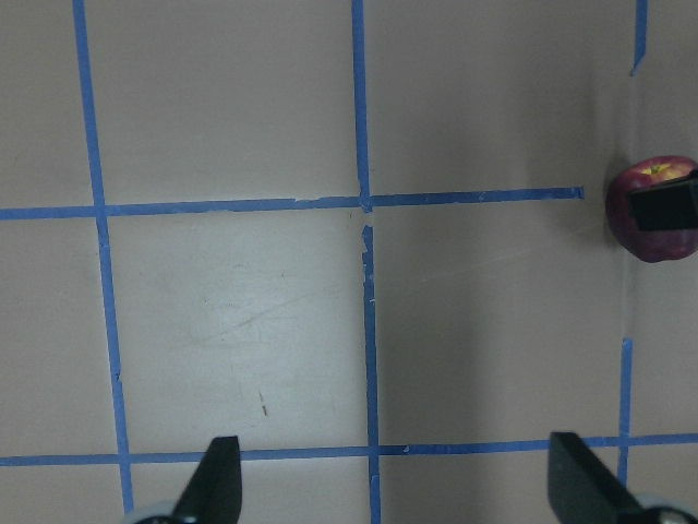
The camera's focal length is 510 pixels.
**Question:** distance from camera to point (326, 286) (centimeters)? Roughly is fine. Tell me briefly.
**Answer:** The estimated depth of point (326, 286) from the camera is 47 centimeters.

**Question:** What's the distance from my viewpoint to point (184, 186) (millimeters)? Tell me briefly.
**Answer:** The estimated depth of point (184, 186) from the camera is 453 millimeters.

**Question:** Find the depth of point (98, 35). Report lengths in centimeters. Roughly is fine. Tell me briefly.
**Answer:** The distance between the lens and point (98, 35) is 43 centimeters.

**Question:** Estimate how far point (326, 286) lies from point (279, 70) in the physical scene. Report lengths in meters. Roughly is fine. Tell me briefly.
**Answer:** Measured point to point, point (279, 70) and point (326, 286) are 0.19 meters apart.

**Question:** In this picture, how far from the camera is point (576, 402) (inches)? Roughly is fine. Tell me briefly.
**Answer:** Point (576, 402) lies at roughly 19 inches from the camera.

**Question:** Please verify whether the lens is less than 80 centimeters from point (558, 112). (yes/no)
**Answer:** yes

